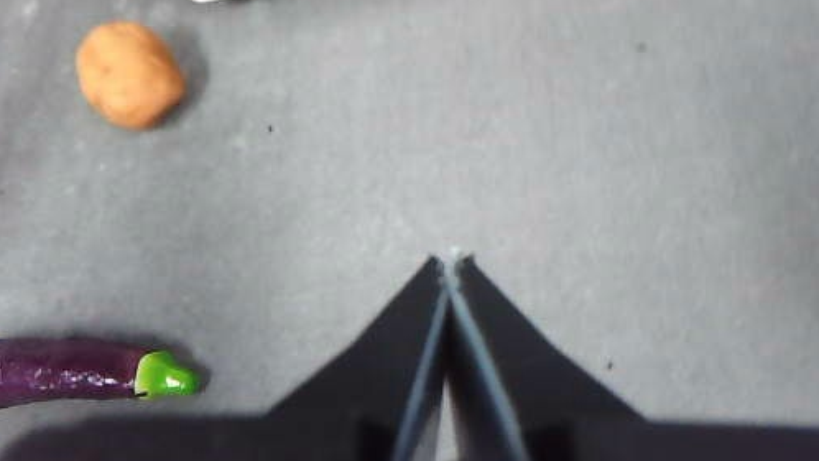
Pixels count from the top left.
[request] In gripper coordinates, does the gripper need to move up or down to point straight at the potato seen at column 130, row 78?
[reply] For pointing at the potato seen at column 130, row 78, the required vertical shift in the gripper's own frame is down.
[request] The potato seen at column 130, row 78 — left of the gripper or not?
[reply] yes
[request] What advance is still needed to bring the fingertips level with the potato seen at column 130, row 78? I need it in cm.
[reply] The approach-axis offset between the TCP and the potato seen at column 130, row 78 is 34.9 cm.
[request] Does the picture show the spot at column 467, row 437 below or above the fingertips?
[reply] The spot at column 467, row 437 appears below the fingertips in the picture.
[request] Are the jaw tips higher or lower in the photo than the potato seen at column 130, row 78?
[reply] In the photo, the jaw tips appear lower than the potato seen at column 130, row 78.
